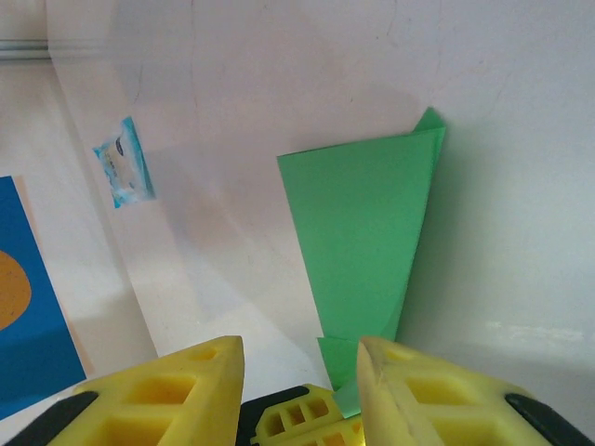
To line the gripper up with the paper at <356, 194>, it needs to move 24 mm right.
In the wrist view, the vertical jog that puts the tool tip in line with the paper at <356, 194> is 12 mm up.
Counting only the direction the gripper points, the paper at <356, 194> is ahead of the jaw tips by 79 mm.
